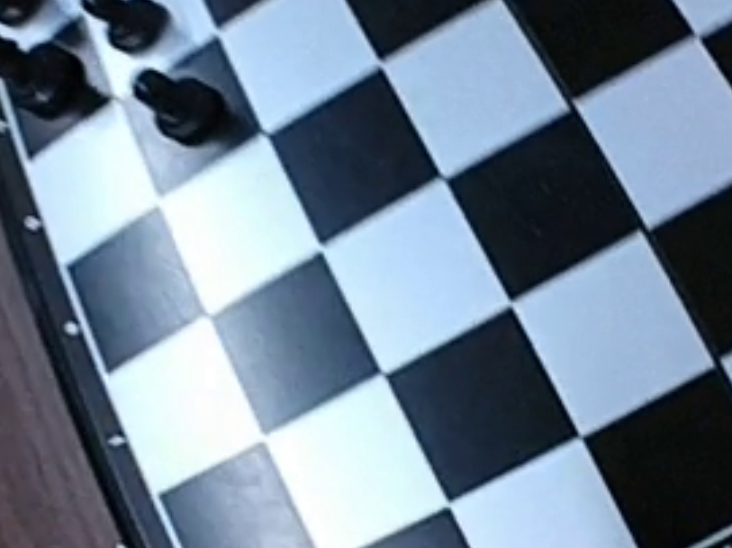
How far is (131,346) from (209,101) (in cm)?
6.2

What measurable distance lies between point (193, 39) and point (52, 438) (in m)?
0.114

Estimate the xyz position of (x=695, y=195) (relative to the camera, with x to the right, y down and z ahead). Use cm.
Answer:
(6.9, -1.7, 18.3)

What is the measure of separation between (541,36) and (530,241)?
47mm

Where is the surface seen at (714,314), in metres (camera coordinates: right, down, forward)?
(0.071, 0.008, 0.179)

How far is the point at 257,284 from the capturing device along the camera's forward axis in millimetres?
209

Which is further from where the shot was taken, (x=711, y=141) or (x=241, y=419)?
(x=241, y=419)

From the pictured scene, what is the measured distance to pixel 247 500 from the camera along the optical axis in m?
0.204

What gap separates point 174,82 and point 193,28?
20 mm

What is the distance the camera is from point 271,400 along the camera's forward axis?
205 mm

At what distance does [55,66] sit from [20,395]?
0.301 feet

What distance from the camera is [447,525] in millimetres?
190

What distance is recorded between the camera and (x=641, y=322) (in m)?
0.184

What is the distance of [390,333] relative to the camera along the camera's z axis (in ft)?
0.652

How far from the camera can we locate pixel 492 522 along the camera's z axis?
187 mm

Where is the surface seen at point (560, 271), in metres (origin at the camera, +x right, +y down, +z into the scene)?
(0.041, -0.001, 0.190)

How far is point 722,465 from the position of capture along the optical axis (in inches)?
6.89

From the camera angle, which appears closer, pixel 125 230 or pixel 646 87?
pixel 646 87

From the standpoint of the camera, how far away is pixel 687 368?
17.9 cm

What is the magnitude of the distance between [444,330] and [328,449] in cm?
3.7
